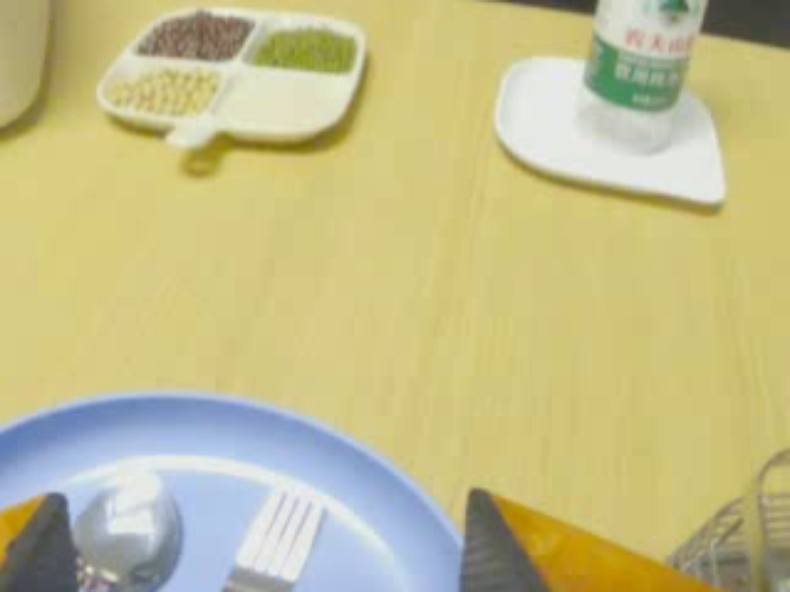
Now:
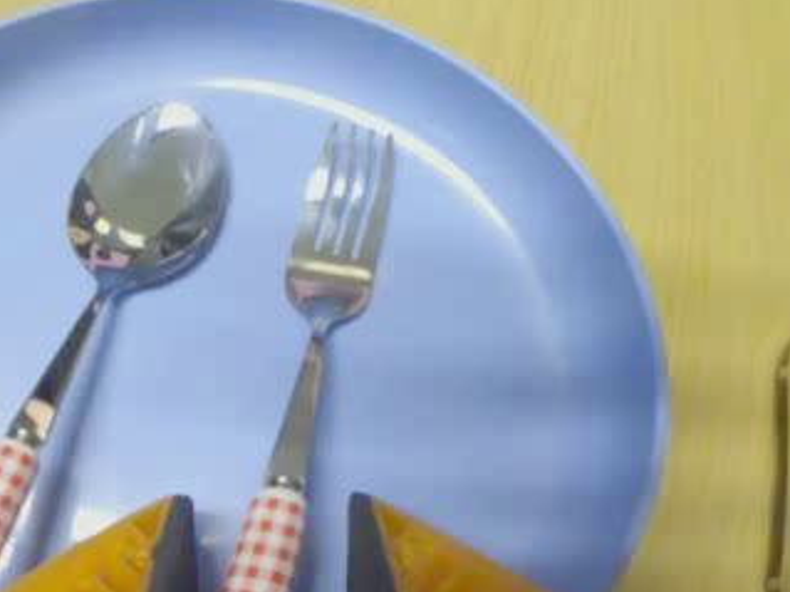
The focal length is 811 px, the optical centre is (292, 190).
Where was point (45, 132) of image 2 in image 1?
hidden
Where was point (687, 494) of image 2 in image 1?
out of view
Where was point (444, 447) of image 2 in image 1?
out of view
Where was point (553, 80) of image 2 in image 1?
[441, 414]
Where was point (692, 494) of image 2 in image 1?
out of view
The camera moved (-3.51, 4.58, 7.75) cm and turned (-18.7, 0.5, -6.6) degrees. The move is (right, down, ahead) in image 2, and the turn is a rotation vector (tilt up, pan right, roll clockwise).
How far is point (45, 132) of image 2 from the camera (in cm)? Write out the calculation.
Match in image 1: hidden, so can't triangulate
Estimated depth ≈ 21.7 cm
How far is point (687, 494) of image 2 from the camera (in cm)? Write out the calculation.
Match in image 1: out of view, so can't triangulate
Estimated depth ≈ 18.1 cm
